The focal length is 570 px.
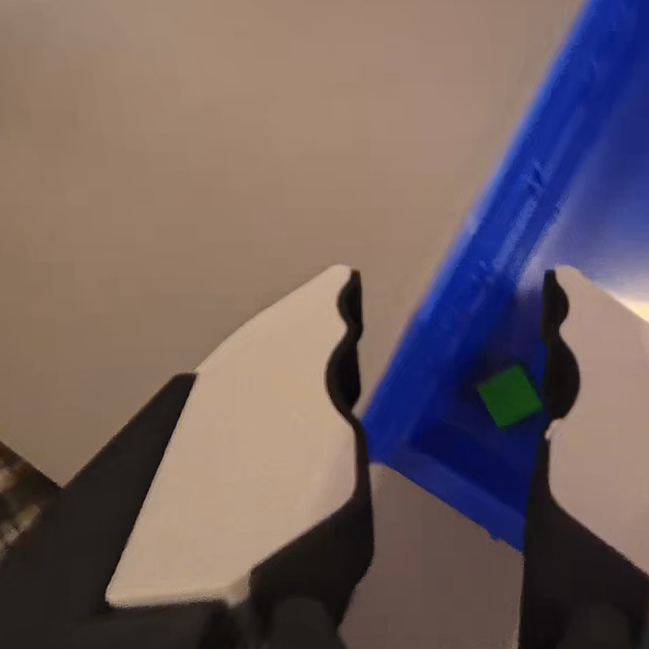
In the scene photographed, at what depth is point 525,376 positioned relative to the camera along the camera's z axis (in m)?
0.267

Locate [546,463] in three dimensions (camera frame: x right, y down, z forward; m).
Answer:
(0.030, 0.019, 0.073)

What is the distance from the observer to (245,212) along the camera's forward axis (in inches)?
14.36

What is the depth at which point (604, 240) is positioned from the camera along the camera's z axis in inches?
10.70

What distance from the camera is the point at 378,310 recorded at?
0.329 m

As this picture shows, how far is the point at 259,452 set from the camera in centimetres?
8.3

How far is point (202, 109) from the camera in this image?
0.377 metres

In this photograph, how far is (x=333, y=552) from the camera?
0.235ft

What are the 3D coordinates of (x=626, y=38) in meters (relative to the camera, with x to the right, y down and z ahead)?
(0.133, -0.127, 0.225)

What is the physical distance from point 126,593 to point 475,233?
17.0 cm

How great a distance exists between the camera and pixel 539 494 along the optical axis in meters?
0.070

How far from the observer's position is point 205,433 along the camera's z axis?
8.7 cm

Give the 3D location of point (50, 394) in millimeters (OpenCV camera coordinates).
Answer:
(-172, 45, 426)
